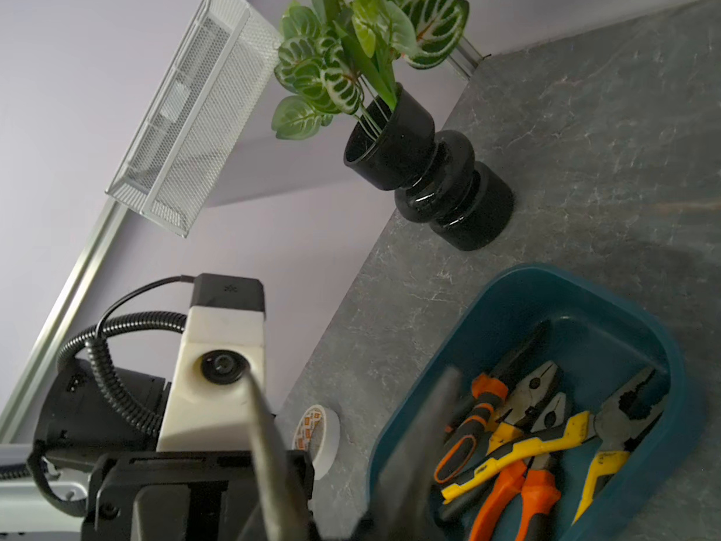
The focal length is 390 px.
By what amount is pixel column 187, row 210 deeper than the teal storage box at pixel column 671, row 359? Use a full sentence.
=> The difference in camera distance, pixel column 187, row 210 minus the teal storage box at pixel column 671, row 359, is 26.9cm.
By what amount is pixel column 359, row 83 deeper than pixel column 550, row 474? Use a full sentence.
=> The difference in camera distance, pixel column 359, row 83 minus pixel column 550, row 474, is 7.7cm.
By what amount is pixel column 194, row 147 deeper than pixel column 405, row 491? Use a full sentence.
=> The difference in camera distance, pixel column 194, row 147 minus pixel column 405, row 491, is 40.1cm.
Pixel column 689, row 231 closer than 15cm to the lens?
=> no
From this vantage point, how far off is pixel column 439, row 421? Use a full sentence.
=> Pixel column 439, row 421 appears at a camera distance of 8.1cm.
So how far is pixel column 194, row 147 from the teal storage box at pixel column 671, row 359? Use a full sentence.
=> Taking depth into account, pixel column 194, row 147 and the teal storage box at pixel column 671, row 359 are 48.4cm apart.
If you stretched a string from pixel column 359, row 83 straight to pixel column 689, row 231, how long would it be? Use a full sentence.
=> The estimated distance from pixel column 689, row 231 to pixel column 359, row 83 is 28.2cm.
